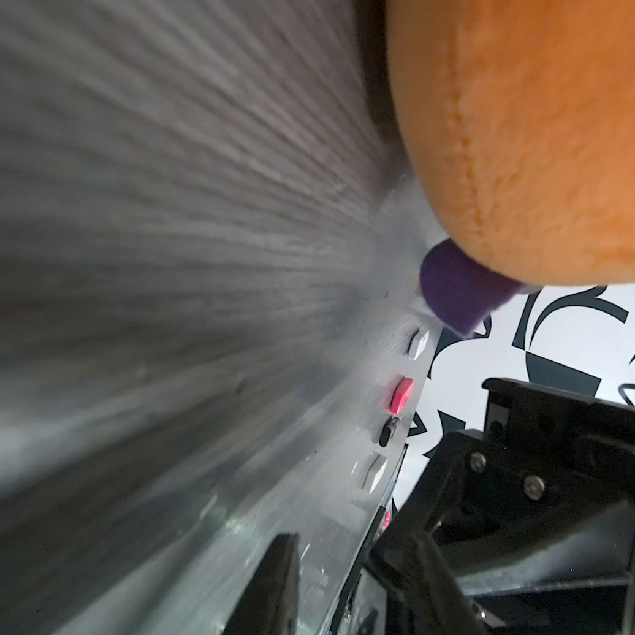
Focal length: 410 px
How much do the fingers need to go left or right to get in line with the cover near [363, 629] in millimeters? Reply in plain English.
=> Close to 5mm to the right.
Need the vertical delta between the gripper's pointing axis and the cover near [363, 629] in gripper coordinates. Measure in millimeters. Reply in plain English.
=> Moving 18mm down aligns it.
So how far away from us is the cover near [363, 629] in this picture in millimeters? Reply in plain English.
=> Around 99mm.
